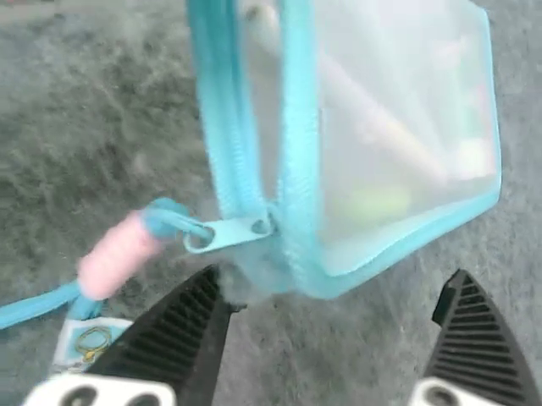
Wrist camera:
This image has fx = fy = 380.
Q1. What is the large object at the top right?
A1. A translucent zip pouch

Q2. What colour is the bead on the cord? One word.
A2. Pink

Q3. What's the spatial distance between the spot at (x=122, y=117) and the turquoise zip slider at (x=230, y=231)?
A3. 0.111 metres.

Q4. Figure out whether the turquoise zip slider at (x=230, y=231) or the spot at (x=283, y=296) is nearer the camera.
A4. The turquoise zip slider at (x=230, y=231).

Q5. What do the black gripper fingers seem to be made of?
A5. They seem to be made of ribbed rubber or flexible plastic.

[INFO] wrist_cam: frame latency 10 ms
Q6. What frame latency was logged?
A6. The logged frame latency was 10 ms.

